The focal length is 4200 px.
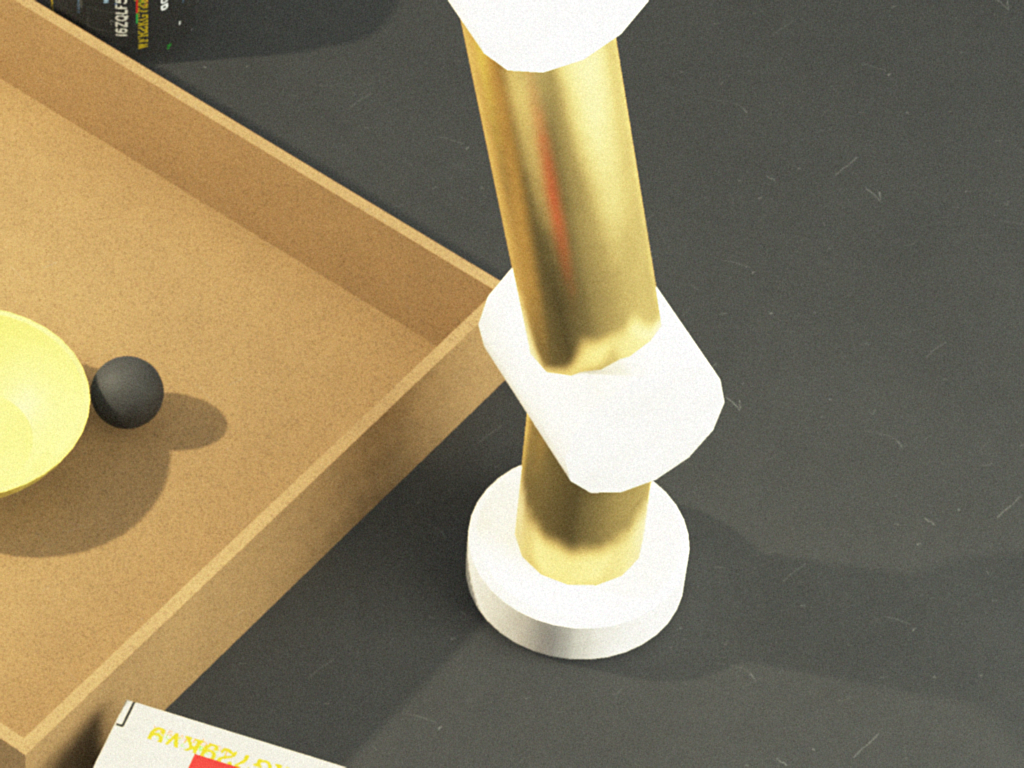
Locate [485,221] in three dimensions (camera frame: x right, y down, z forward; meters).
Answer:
(-0.015, -0.093, 2.410)

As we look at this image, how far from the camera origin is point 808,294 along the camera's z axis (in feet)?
7.838

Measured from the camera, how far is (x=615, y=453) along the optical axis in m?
2.089

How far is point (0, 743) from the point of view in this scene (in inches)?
81.29

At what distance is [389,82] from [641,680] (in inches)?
17.87

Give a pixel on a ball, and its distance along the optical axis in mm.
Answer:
(127, 392), 2259 mm

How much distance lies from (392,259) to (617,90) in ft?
1.372

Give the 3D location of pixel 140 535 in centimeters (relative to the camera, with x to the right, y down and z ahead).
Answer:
(-19.8, 8.1, 224.1)

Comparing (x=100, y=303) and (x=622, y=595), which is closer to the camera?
(x=622, y=595)

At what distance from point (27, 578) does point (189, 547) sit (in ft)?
0.288

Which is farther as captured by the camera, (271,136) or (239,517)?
(271,136)

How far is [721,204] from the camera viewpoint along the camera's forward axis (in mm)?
2430

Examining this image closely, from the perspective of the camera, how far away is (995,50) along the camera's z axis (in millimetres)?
2528

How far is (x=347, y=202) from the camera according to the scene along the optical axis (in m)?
2.311

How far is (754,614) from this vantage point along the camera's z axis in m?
2.236

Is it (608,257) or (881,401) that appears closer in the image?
(608,257)

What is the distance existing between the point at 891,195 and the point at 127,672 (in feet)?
1.938

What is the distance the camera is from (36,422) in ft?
7.475
